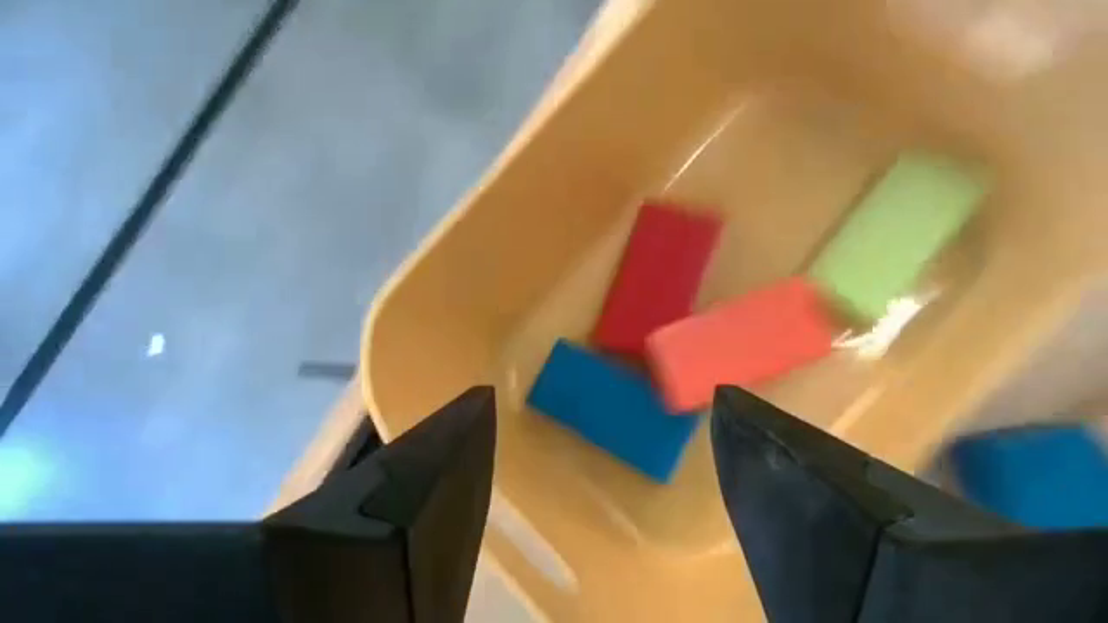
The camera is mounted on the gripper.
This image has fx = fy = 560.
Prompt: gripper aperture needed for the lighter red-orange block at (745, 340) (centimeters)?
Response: It's about 2.9 centimeters across.

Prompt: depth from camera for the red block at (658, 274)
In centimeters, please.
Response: That's 20.4 centimeters.

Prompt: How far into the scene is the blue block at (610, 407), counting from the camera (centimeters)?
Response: Approximately 20.1 centimeters.

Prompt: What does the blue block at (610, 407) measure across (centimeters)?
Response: Maybe 3.1 centimeters.

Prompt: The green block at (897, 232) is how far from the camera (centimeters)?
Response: 18.8 centimeters, roughly.

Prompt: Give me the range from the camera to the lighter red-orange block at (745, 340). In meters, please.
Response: I'd say 0.187 meters.

